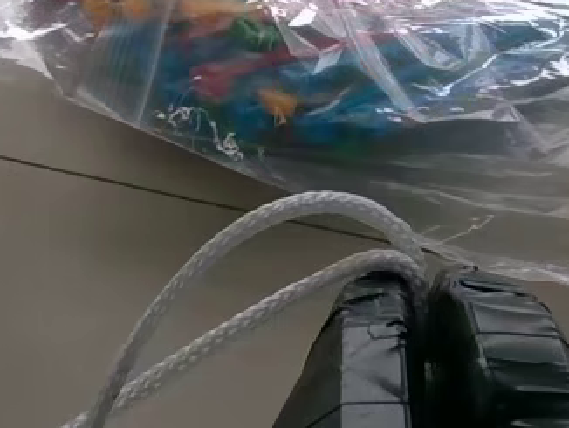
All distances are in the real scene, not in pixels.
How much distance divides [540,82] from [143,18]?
3.78 inches

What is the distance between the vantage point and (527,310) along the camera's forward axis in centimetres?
7.4

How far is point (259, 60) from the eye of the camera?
0.530ft

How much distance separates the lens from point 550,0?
0.160 metres

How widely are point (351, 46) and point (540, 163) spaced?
5.1 cm

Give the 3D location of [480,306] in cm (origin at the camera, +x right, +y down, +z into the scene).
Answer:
(2.2, 1.0, 7.6)

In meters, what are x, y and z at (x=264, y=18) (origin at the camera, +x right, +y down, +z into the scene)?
(-0.004, -0.046, 0.163)

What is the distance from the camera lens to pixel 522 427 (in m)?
0.060

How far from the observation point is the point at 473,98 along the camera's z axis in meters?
0.146

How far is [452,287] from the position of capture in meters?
0.082

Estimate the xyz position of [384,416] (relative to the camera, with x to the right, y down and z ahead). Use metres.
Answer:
(0.009, 0.019, 0.062)

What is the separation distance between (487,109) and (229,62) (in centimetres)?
6.1

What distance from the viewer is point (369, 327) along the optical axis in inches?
2.97

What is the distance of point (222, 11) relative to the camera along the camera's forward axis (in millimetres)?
166

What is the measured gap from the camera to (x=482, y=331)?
7.1 centimetres

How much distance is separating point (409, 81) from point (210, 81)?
0.047 metres
